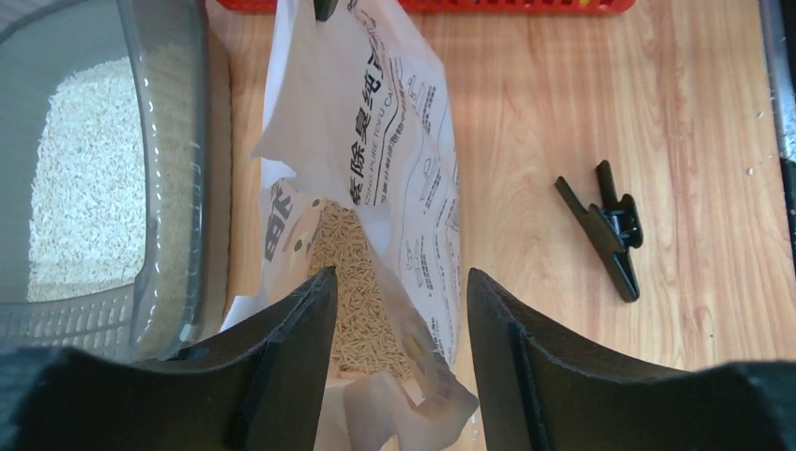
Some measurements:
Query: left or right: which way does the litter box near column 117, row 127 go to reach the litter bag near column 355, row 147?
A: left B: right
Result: B
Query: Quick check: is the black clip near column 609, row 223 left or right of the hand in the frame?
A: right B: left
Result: A
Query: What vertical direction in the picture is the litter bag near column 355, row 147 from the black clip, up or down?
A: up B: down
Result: A
